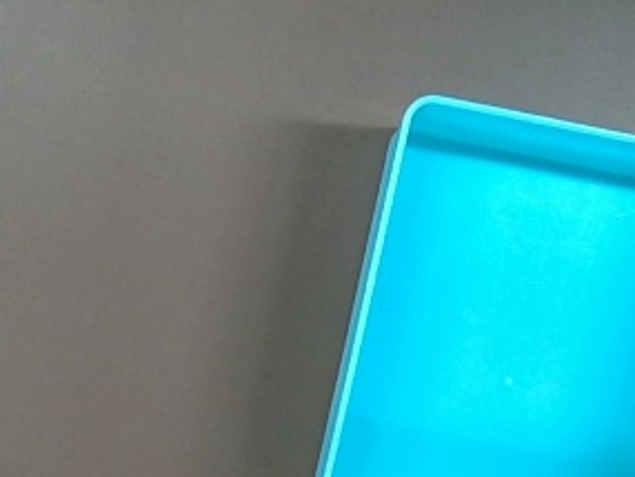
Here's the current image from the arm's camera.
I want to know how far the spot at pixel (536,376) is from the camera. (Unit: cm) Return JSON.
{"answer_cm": 58.6}
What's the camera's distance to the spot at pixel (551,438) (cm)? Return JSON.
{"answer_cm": 58.9}
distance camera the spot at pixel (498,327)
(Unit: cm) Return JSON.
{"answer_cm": 58.3}
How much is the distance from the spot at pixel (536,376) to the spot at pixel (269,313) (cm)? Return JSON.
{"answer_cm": 18.4}
